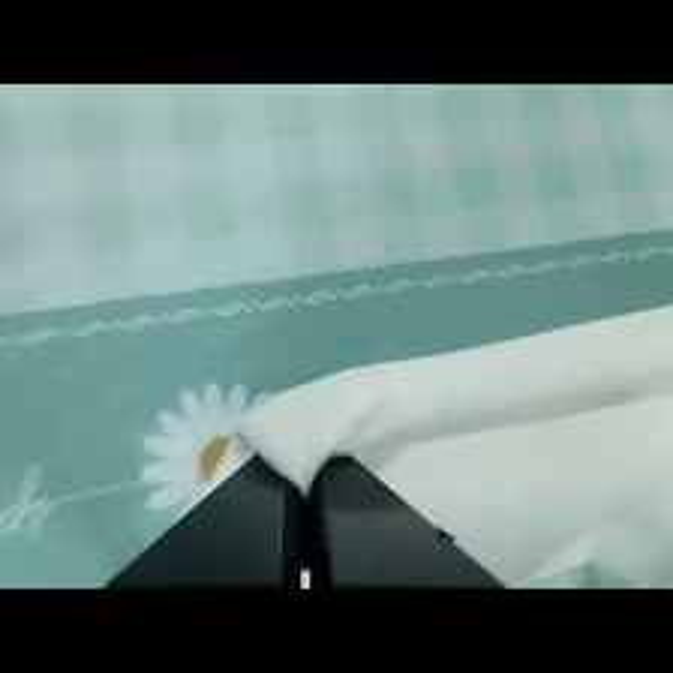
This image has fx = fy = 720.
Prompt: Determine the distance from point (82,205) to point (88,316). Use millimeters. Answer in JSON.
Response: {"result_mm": 86}

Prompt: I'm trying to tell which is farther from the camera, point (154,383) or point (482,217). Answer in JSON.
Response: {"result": "point (482,217)"}

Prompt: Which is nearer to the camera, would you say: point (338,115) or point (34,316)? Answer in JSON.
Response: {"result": "point (34,316)"}

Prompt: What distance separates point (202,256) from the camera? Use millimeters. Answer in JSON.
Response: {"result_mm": 551}

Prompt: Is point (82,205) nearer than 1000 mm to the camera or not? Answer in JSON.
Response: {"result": true}

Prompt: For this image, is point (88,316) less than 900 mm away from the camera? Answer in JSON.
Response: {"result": true}

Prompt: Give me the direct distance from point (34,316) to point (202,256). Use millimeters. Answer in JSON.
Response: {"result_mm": 129}

